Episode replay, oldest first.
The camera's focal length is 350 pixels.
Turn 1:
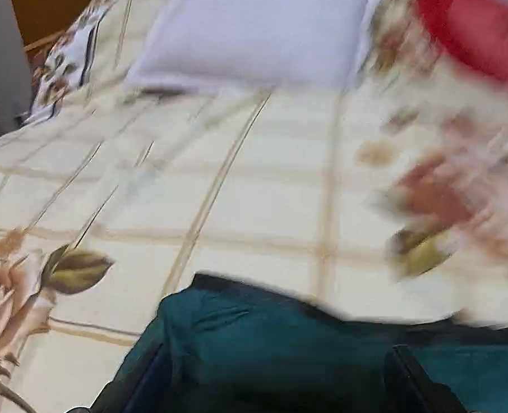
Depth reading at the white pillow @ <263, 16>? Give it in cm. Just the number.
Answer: 52.6
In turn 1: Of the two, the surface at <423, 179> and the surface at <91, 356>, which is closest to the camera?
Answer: surface at <91, 356>
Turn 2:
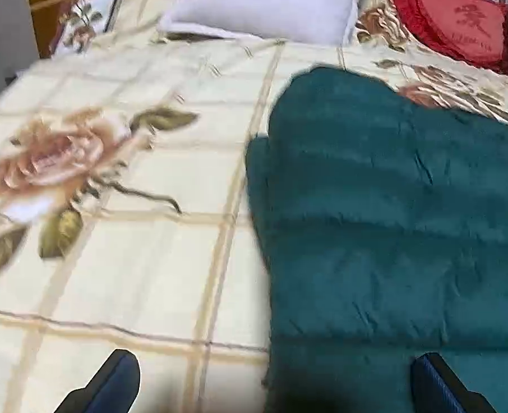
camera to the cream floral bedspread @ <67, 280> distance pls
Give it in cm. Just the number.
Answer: 20.3
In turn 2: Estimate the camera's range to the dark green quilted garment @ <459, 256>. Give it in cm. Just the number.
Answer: 12.9
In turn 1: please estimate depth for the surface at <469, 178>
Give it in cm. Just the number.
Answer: 32.1
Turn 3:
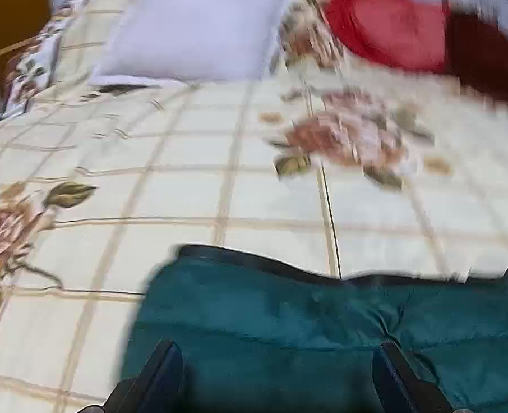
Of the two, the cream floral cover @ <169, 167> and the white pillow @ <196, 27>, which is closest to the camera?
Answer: cream floral cover
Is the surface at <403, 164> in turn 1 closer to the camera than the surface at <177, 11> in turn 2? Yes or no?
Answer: Yes
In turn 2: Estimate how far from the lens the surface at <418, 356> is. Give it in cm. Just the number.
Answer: 10.4
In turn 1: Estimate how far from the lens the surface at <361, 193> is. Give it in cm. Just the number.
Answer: 31.1
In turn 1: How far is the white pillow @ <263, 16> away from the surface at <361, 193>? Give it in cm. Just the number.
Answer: 38.8
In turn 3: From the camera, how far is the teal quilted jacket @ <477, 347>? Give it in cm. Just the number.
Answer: 14.4
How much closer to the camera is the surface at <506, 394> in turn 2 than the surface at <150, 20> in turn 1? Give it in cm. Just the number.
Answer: 55.5
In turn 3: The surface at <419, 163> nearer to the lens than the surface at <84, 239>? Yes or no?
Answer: No
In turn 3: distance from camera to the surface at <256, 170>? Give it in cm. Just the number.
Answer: 41.9
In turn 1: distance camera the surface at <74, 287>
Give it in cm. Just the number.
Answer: 25.3
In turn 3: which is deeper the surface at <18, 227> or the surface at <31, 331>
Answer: surface at <18, 227>
